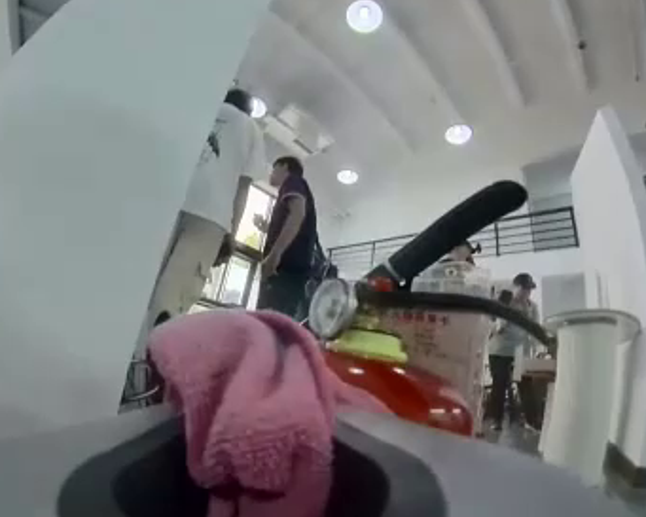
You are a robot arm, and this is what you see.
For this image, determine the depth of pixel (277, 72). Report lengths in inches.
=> 222 in
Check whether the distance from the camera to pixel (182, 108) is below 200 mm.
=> no
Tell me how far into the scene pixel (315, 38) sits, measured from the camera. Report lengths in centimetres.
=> 497 cm
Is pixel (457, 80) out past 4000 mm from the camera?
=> yes
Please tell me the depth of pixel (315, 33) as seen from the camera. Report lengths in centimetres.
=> 486 cm
